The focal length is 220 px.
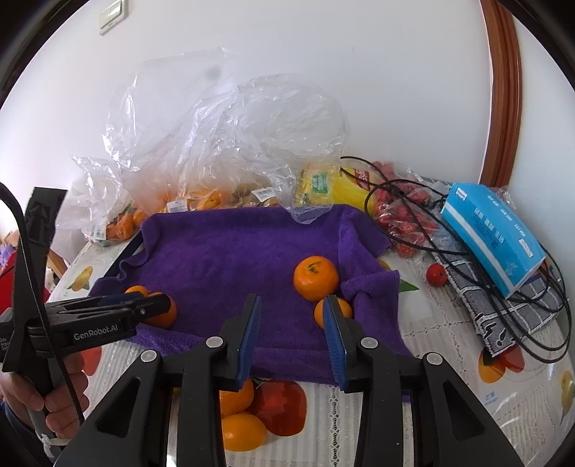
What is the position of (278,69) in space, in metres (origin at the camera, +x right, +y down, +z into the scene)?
(-0.022, -0.297, 0.288)

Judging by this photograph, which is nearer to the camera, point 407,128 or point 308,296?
point 308,296

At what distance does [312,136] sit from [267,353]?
0.227m

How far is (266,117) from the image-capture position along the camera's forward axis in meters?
0.217

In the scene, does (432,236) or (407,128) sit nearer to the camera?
(432,236)

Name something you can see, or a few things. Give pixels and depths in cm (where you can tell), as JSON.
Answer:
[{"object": "blue tissue pack", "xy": [492, 234]}, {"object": "small red fruit", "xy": [437, 275], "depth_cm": 20.8}]

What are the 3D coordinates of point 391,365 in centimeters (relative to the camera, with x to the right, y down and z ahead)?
(3.4, 4.2, 6.2)

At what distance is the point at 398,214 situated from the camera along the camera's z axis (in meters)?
0.267

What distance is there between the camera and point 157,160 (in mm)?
248

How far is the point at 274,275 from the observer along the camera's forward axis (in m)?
0.252

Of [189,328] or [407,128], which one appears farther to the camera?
[407,128]

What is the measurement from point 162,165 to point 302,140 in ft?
0.661

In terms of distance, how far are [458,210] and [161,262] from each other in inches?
16.54

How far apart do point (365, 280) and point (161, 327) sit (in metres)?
0.205

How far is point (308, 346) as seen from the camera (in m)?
0.181

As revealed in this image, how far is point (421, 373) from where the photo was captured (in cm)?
6.0

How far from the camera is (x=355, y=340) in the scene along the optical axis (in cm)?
7.9

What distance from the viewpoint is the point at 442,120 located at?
1.024ft
